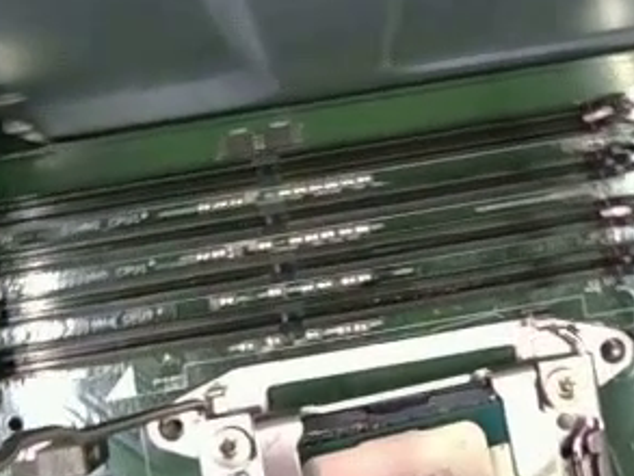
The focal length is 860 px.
### Measure how far pixel (x=286, y=334) and pixel (x=111, y=403) are from each other. Give it in meters.
0.039 m

### Measure how far pixel (x=546, y=239) and pixel (x=50, y=384) are from each other. Give it in meters.
0.108 m

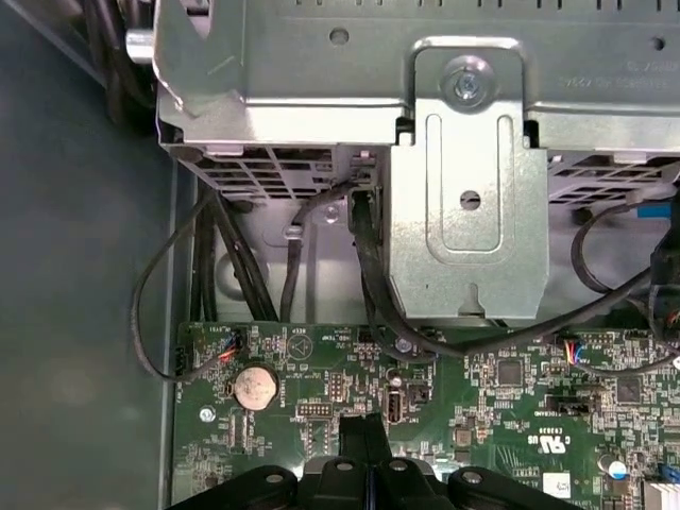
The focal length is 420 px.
### Measure how far the silver drive cage at pixel (x=468, y=190) and pixel (x=375, y=471) are from each other. Give it in meters.
0.083 m

### Measure how far pixel (x=537, y=155) and pixel (x=196, y=271) are from each other. Give it in meters.
0.169 m

